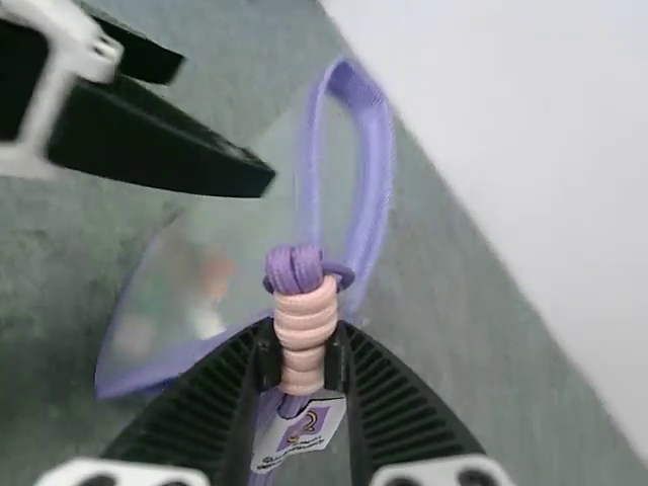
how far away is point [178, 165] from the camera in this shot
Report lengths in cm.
around 12.4 cm

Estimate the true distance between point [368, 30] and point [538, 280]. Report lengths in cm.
around 34.2 cm

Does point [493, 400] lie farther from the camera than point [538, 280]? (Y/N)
N

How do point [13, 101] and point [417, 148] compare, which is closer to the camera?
point [13, 101]

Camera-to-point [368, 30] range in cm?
around 53.5 cm

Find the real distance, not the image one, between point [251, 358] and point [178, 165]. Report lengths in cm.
around 5.7 cm

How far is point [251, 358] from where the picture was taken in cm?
around 10.5 cm

